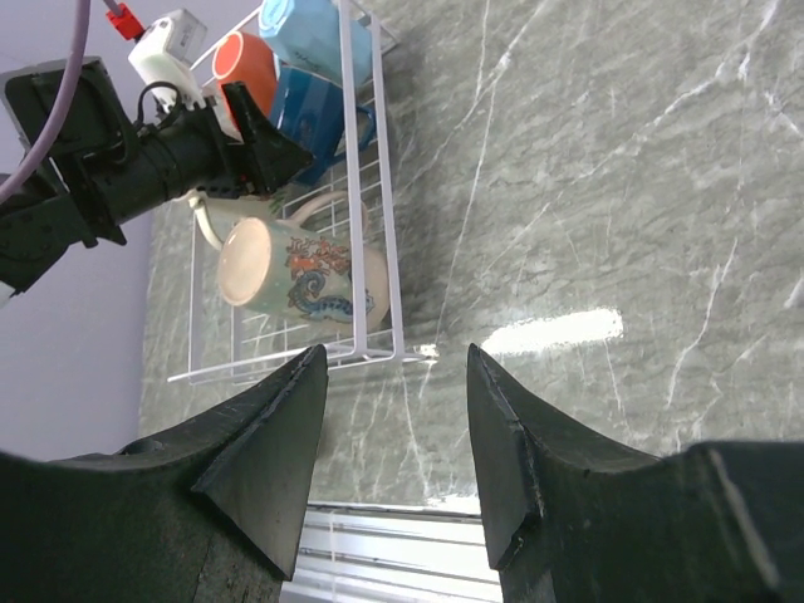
Please report the distance between the fingertips and the pale patterned mug @ (285,270).
A) 85 centimeters
B) 48 centimeters
C) 15 centimeters
D) 27 centimeters
D) 27 centimeters
Lateral shift needed to align the end effector with the dark blue cup?
A) 10 centimeters right
B) 10 centimeters left
B) 10 centimeters left
Tell me whether the jaws would still fall short of the dark blue cup once pushed 66 centimeters along their axis.
A) No
B) Yes
A) No
